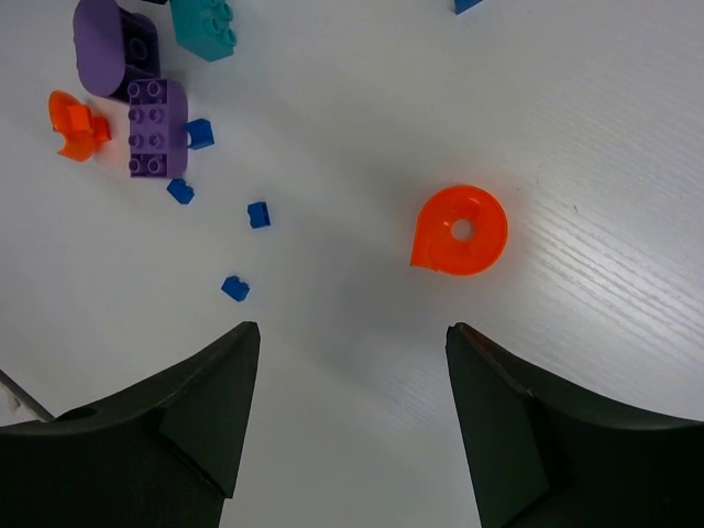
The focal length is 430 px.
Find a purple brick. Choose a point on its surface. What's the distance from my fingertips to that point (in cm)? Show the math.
Where the fingertips would meet: at (351, 332), depth: about 14.9 cm
Purple brick: at (157, 114), depth: about 27.0 cm
Ahead = object depth - fingertip depth = 27.0 - 14.9 = 12.1 cm
Right of the fingertips: about -12.4 cm
Down from the fingertips: about -11.9 cm
Straight-line distance = sqrt(ahead^2 + right^2 + down^2) = sqrt(12.1^2 + (-12.4)^2 + (-11.9)^2) = 21.0 cm
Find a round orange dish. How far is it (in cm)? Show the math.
Pixel: (451, 253)
Edges: (418, 220), (506, 239)
Apparent span = sqrt((506 - 418)^2 + (239 - 220)^2) = 90 px
Actual span: about 4.7 cm
Distance from the camera = focal length * actual span / apparent span = 430 * 4.7 / 90 = 22.5 cm
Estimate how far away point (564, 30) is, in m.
0.22
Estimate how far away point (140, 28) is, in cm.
27.7
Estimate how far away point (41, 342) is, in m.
0.35
